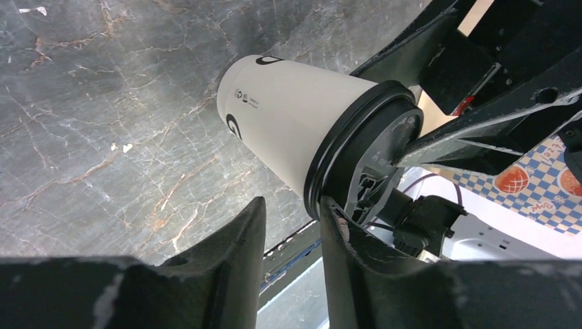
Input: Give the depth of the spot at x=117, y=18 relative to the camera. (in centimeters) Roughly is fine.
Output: 15 cm.
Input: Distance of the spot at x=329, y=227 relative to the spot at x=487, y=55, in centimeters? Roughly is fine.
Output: 17 cm.
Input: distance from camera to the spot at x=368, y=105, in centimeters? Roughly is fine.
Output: 14 cm.
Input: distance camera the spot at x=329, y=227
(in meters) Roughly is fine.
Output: 0.12 m.
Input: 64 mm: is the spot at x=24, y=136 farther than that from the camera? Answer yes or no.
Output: Yes.
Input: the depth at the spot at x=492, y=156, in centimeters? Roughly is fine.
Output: 20 cm.
